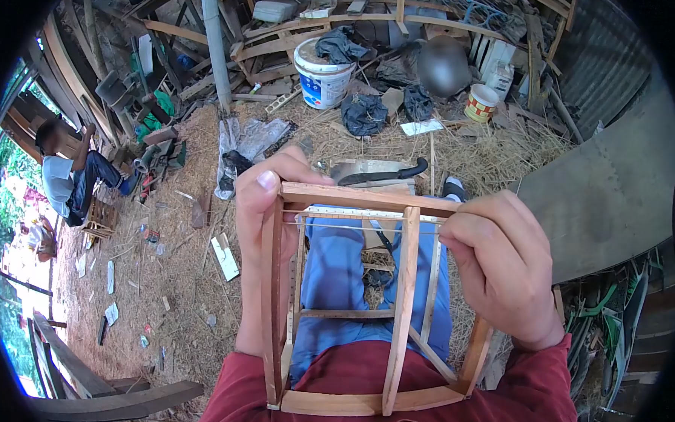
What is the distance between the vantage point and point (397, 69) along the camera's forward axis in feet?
3.915

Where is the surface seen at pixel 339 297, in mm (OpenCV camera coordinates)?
(4, 185, 471)

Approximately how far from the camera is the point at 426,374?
0.240m

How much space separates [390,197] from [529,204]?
38.94 inches

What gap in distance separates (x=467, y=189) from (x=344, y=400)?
1.059m

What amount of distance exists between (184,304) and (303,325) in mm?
825

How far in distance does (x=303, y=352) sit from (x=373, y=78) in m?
1.450

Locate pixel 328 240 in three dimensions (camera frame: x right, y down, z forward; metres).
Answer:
(-0.020, 0.064, 0.505)

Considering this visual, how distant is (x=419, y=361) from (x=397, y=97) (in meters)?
1.250

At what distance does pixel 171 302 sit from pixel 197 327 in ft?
0.668

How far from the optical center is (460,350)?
0.734 metres

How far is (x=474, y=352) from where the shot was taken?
0.600 feet

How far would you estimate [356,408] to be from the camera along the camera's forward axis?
0.164m

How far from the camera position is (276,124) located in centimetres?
116.2

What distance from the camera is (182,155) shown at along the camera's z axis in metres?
1.095

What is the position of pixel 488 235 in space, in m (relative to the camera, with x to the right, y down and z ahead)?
(0.091, 0.014, 0.118)

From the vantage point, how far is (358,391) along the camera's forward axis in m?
0.218

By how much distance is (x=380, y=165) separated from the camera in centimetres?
84.0
